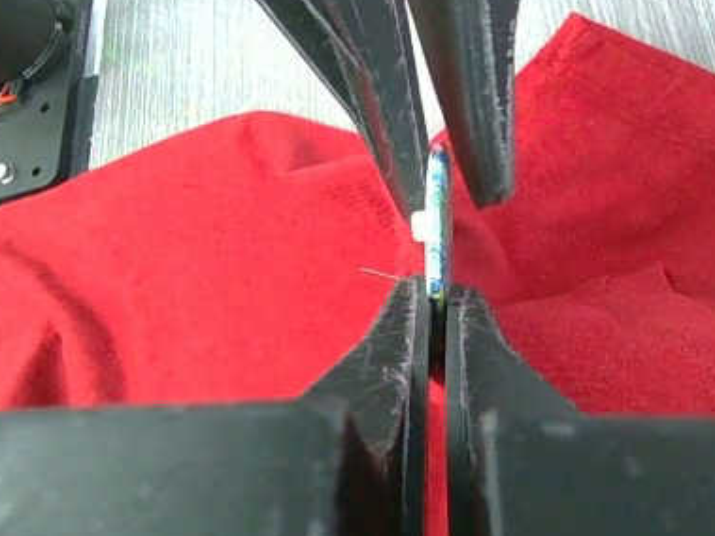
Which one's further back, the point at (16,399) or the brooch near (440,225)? The point at (16,399)
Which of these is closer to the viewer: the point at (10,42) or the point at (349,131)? The point at (349,131)
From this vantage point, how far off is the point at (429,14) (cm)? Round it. Around 15 cm
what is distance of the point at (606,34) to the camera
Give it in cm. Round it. Around 30 cm
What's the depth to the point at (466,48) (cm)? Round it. Around 14 cm
